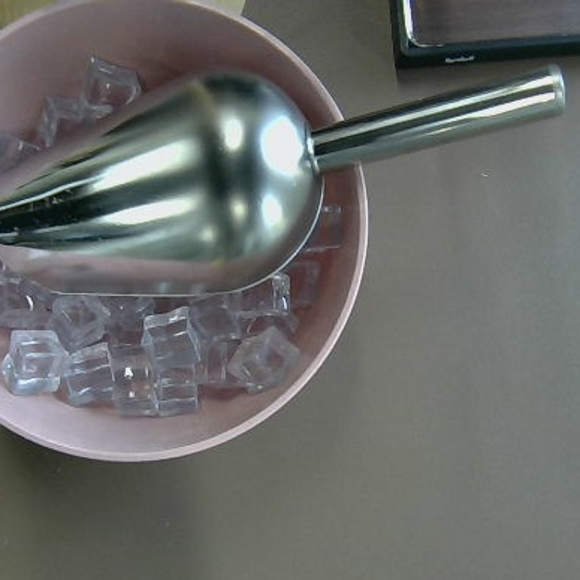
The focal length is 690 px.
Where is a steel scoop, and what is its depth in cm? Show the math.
Pixel: (192, 195)
Edge pixels: (226, 72), (311, 224)
Apparent size = √((311 − 226)² + (224 − 72)²) = 174 px
Actual size ≈ 7.0 cm
Distance = focal length × actual size / apparent size = 690 × 7.0 / 174 = 27.8 cm
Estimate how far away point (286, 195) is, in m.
0.28
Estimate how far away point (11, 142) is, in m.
0.32
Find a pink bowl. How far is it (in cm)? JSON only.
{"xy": [33, 60], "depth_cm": 30.9}
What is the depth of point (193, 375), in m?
0.33
